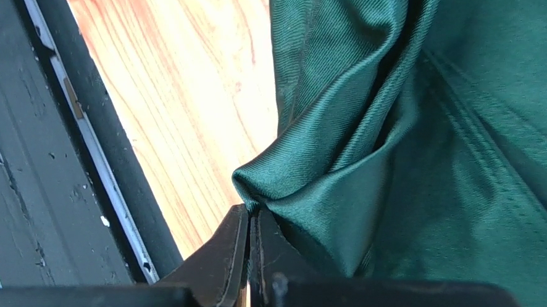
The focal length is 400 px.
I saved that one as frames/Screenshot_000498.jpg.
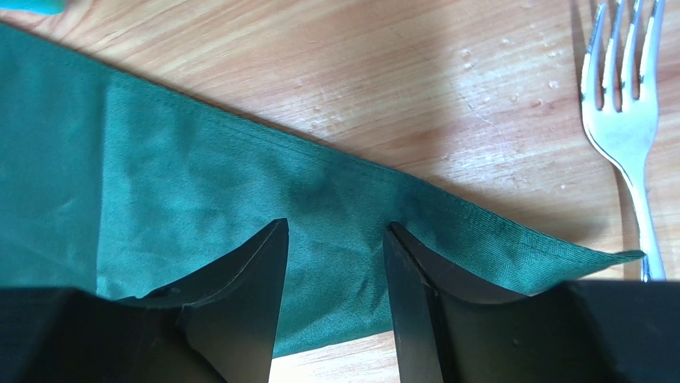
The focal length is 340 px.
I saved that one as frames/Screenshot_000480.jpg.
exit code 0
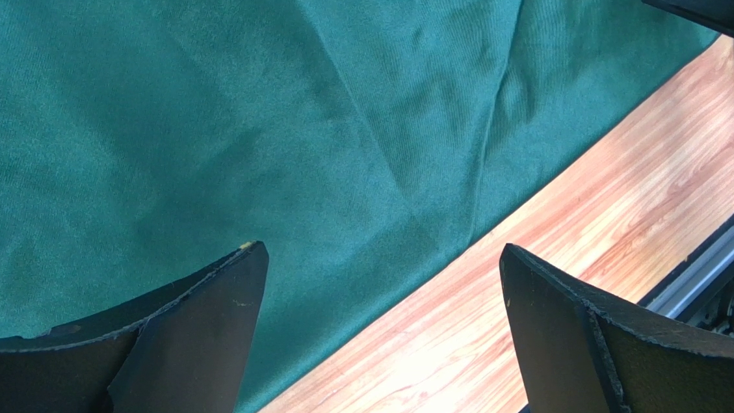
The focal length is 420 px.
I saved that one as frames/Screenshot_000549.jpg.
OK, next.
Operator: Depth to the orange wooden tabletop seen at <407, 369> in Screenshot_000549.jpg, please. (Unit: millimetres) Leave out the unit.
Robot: 261
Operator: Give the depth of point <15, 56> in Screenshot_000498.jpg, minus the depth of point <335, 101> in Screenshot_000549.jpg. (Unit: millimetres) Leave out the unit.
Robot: 40
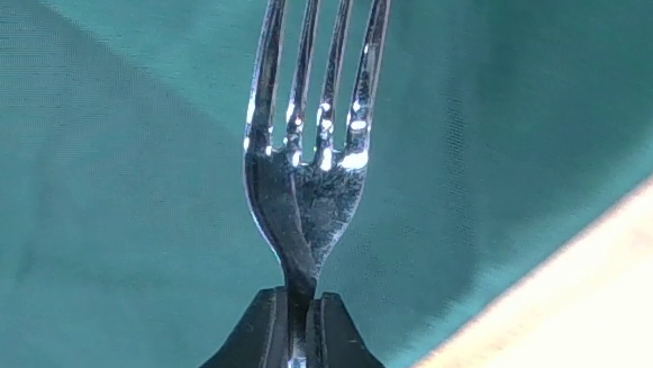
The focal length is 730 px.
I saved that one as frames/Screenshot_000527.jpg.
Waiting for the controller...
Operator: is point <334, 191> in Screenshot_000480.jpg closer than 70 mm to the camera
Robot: no
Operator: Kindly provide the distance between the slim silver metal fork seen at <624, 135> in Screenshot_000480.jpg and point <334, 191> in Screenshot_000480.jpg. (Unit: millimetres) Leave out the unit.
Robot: 113
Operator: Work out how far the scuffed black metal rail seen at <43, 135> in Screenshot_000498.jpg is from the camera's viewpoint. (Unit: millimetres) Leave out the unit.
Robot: 245
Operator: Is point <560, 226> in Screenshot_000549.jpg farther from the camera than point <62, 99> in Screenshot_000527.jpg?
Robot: yes
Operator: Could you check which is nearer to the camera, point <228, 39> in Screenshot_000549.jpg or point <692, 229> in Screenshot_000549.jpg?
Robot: point <228, 39> in Screenshot_000549.jpg
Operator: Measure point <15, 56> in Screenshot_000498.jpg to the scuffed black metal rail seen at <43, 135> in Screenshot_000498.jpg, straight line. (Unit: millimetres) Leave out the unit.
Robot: 57
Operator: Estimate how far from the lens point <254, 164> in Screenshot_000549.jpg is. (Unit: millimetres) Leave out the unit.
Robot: 200
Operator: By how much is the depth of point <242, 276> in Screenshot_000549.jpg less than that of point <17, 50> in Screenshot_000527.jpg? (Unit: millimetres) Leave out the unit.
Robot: 72
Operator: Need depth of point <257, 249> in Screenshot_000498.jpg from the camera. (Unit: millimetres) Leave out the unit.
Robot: 99
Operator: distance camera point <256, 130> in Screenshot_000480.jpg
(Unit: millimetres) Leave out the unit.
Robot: 150
